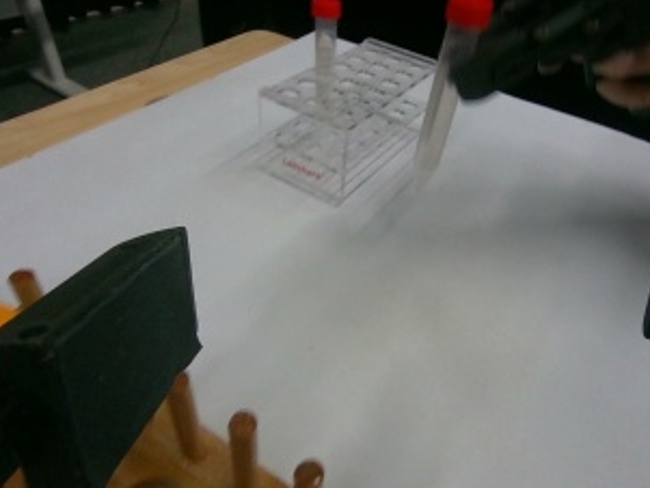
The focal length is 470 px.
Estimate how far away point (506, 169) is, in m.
0.441
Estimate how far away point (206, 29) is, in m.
1.478
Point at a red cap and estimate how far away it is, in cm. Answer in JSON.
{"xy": [469, 7], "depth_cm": 22.1}
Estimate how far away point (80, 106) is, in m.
0.470
